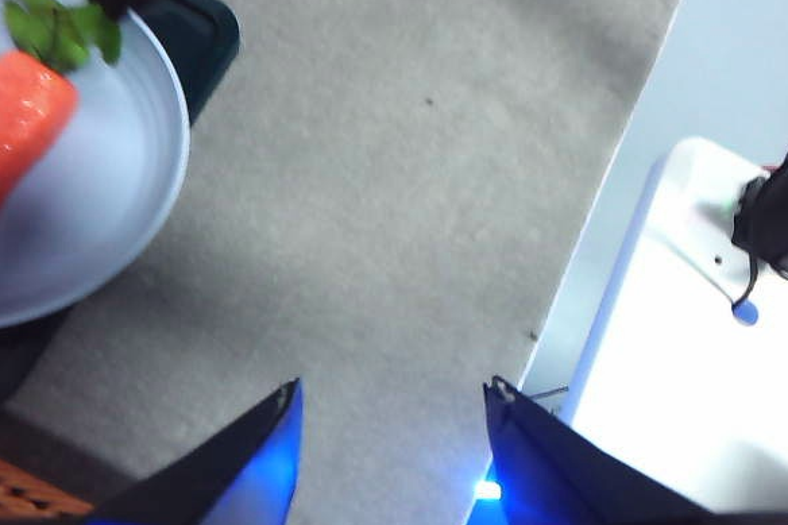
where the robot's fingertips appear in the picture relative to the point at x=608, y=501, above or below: above
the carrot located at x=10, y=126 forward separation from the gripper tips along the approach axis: 18.9 cm
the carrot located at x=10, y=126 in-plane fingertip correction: left: 18.6 cm, then up: 3.5 cm
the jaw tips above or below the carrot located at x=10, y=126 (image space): below
